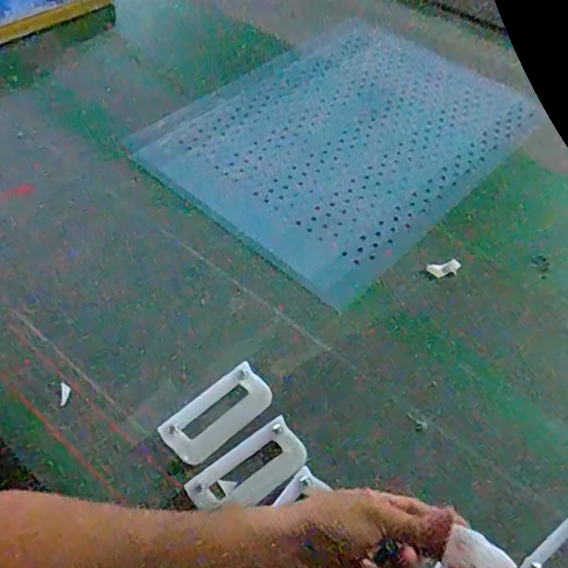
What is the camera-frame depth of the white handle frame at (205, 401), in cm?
62.0
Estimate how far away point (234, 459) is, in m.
0.57
